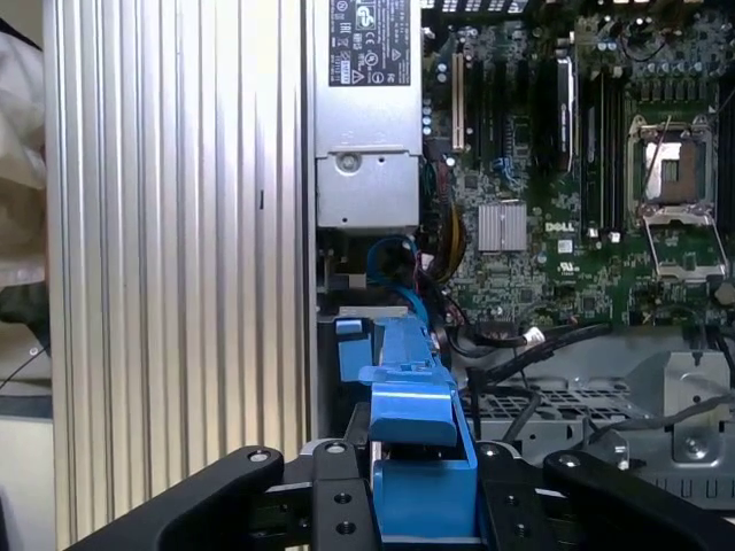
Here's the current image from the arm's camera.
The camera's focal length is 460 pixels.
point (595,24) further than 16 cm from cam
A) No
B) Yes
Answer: B
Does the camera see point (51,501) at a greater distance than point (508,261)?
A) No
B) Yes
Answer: B
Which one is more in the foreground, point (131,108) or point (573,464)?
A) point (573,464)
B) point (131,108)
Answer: A
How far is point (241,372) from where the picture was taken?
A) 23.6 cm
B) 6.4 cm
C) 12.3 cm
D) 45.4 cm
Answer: D
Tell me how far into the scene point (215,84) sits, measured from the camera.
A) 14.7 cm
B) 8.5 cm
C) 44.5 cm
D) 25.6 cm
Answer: C
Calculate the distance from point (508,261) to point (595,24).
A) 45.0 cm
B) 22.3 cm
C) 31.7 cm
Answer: B
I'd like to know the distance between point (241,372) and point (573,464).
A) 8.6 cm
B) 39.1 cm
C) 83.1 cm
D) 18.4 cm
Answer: B
